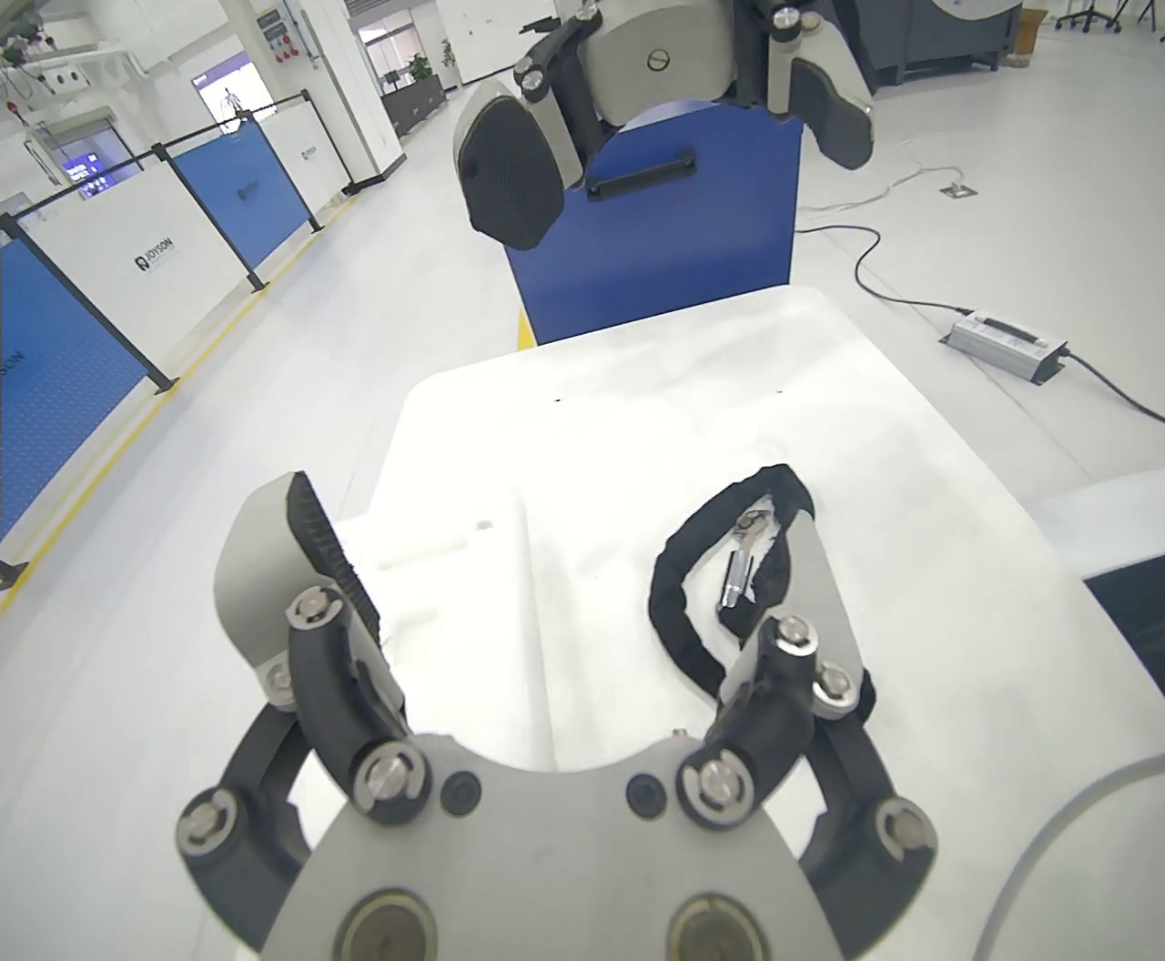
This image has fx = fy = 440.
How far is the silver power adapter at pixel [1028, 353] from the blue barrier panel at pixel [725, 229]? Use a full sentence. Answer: The real-world distance between the silver power adapter at pixel [1028, 353] and the blue barrier panel at pixel [725, 229] is approximately 1.117 meters.
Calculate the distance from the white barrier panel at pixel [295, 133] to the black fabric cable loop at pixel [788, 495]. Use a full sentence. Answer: The real-world distance between the white barrier panel at pixel [295, 133] and the black fabric cable loop at pixel [788, 495] is approximately 6.290 meters.
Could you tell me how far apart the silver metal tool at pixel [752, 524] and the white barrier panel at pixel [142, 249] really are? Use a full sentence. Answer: The vector from the silver metal tool at pixel [752, 524] to the white barrier panel at pixel [142, 249] has a length of 4.136 meters.
